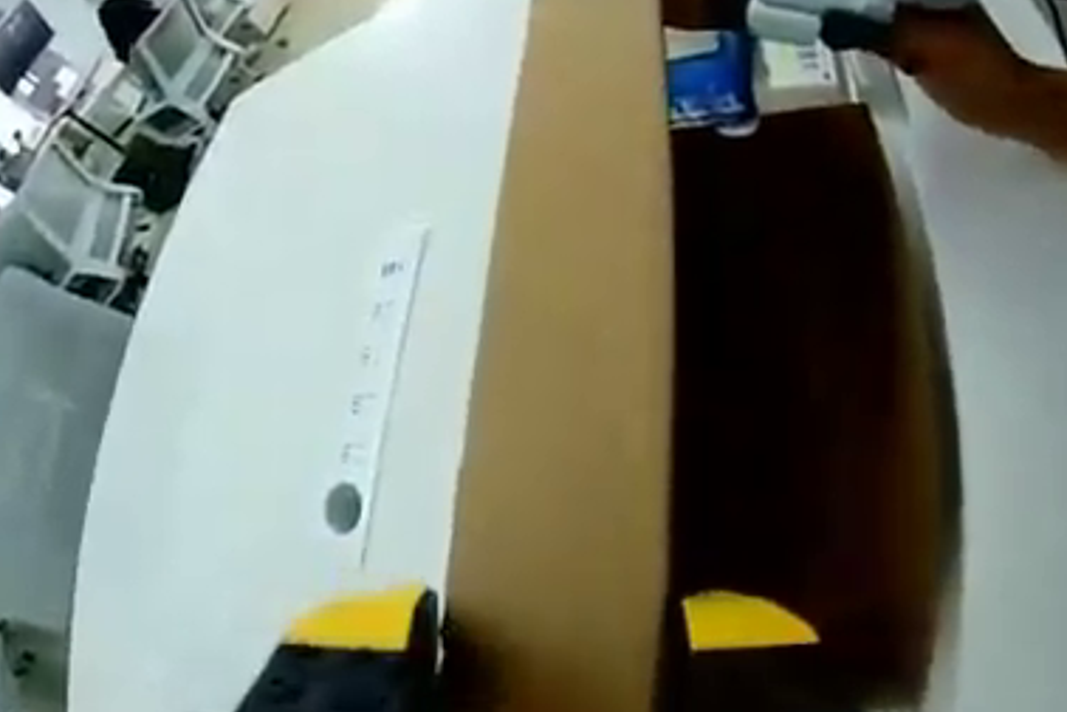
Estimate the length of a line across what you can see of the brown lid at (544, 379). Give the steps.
Real size ≈ 4.1 cm
Endpoints: (471, 373), (674, 391)
Apparent size = sqrt((674 - 471)^2 + (391 - 373)^2) = 204 px
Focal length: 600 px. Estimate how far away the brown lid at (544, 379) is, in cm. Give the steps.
Depth = focal length * real size / apparent size = 600 * 4.1 / 204 = 12.1 cm
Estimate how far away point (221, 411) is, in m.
0.58
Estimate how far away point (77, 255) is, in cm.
174.6
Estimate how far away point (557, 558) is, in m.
0.10
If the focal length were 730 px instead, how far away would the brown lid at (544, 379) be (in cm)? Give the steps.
Depth = focal length * real size / apparent size = 730 * 4.1 / 204 = 14.7 cm
